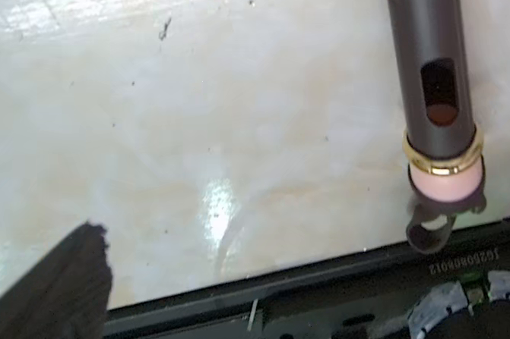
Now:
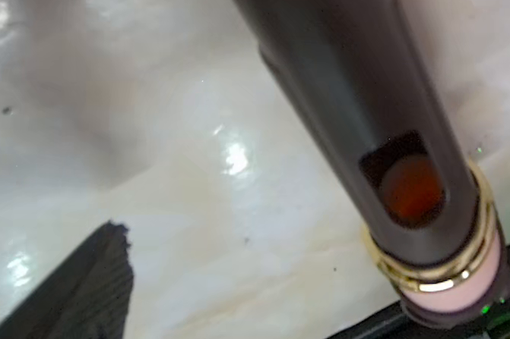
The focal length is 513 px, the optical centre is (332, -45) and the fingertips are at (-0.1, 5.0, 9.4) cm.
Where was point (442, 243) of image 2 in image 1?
[450, 144]
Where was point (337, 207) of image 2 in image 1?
[384, 135]
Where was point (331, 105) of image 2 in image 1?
[417, 30]
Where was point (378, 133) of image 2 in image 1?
[435, 52]
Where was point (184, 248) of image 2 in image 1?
[293, 128]
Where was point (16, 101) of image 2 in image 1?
out of view
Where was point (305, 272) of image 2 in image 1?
[350, 183]
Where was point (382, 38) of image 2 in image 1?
[448, 4]
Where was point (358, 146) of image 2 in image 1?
[423, 58]
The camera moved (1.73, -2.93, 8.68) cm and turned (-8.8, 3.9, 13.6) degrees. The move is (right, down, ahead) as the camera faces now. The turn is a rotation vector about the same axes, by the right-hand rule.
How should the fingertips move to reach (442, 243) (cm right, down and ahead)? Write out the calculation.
In image 1: (450, 144)
Lens distortion: small
Without the rotation = (450, 144) rotated by (8.8, -3.9, -13.6) degrees = (440, 30)
Parallax in y = 30 - 243 = -213 px
Pixels from centre = 30 - (-45) = 75 px
Depth = (focal length × move down - pixels from centre × move ahead) / parallax = (513 × (-2.93) - 75 × 8.68) / (-213) = (-1503.09 - 651) / (-213) = -2154.09 / (-213) = 10.1 cm
Right of the camera ≈ 2.2 cm
Down from the camera ≈ 5.3 cm
From the fingertips = (right, down, depth) - fingertips = (2.2, 5.3, 10.1) - (-0.1, 5.0, 9.4) = (2.3, 0.3, 0.7) cm
Would the fingertips close on that exact spot? maybe
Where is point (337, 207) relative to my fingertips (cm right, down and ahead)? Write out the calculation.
In image 1: (384, 135)
Lens distortion: small
Without the rotation = (384, 135) rotated by (8.8, -3.9, -13.6) degrees = (378, 38)
Parallax in y = 38 - 207 = -169 px
Pixels from centre = 38 - (-45) = 83 px
Depth = (focal length × move down - pixels from centre × move ahead) / parallax = (513 × (-2.93) - 83 × 8.68) / (-169) = (-1503.09 - 720.44) / (-169) = -2223.53 / (-169) = 13.2 cm
Right of the camera ≈ 0.2 cm
Down from the camera ≈ 6.1 cm
From the fingertips = (right, down, depth) - fingertips = (0.2, 6.1, 13.2) - (-0.1, 5.0, 9.4) = (0.3, 1.1, 3.8) cm
Would the fingertips close on that exact spot? no
